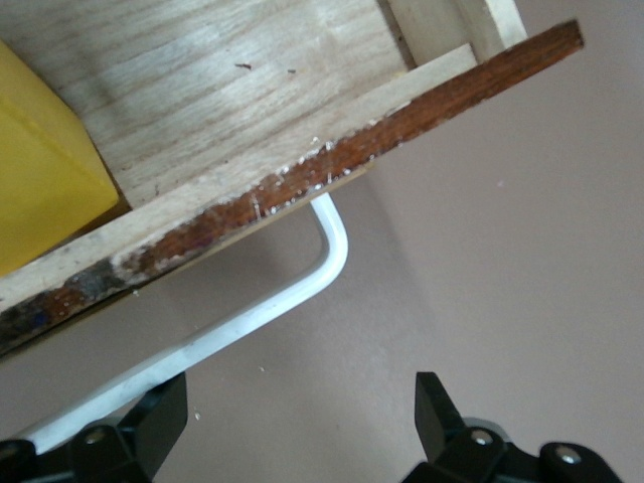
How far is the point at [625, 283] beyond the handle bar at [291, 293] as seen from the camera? 19.6 cm
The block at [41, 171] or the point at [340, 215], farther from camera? the point at [340, 215]
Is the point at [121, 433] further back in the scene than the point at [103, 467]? yes
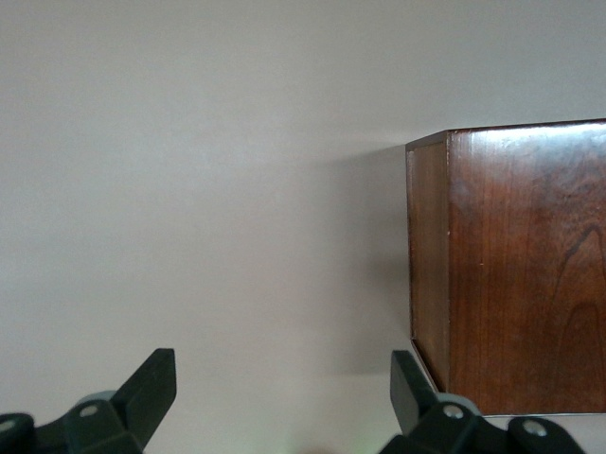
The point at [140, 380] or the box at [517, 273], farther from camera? the box at [517, 273]
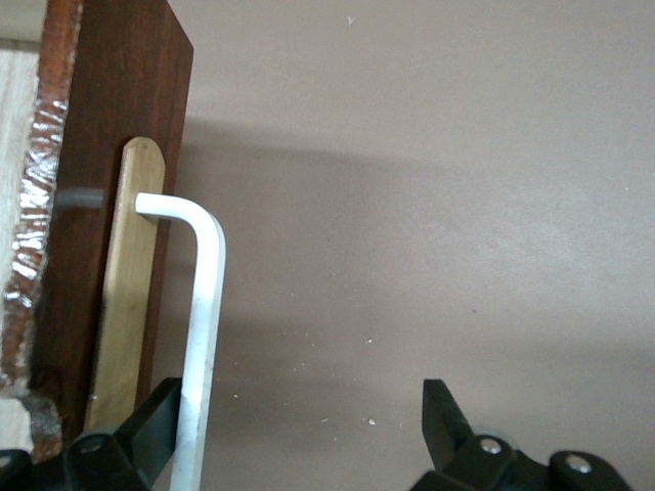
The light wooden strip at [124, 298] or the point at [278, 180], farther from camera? the point at [278, 180]
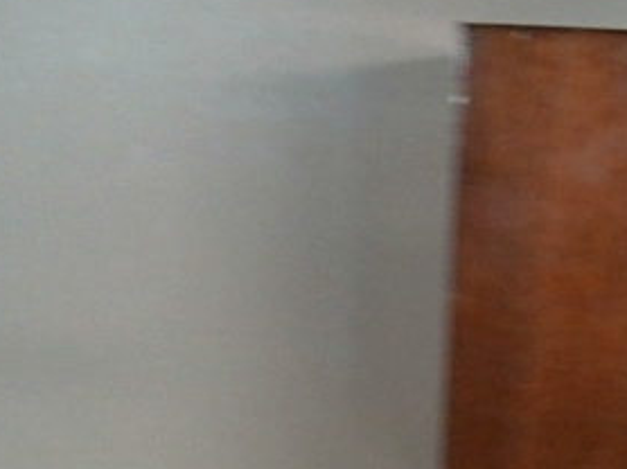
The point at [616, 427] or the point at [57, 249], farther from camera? the point at [57, 249]
